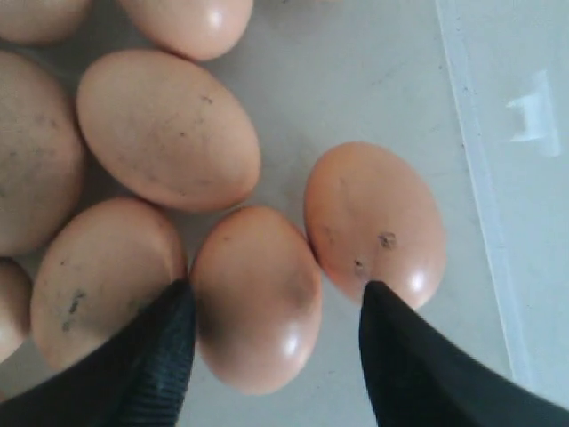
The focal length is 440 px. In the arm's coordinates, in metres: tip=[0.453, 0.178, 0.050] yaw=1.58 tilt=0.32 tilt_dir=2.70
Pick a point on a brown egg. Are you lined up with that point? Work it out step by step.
Brown egg: at (258, 298)
Where the gripper would land: (278, 305)
Error right in the image ~ -0.006 m
Error up in the image ~ 0.002 m
Image right, in the arm's axes = (cos(yaw), sin(yaw)) = (cos(1.58), sin(1.58)) = (-0.009, 1.000)
Image up, in the arm's axes = (-sin(yaw), cos(yaw)) = (-1.000, -0.009)
Move = error right * image right + error up * image up = -0.006 * (-0.009, 1.000) + 0.002 * (-1.000, -0.009) = (-0.002, -0.006) m
Target = tip + move = (0.453, 0.178) + (-0.002, -0.006) = (0.451, 0.172) m
Distance to move = sqrt((-0.002)**2 + (-0.006)**2) = 0.006 m
Lined up (within 0.02 m)? 0.006 < 0.02, so yes
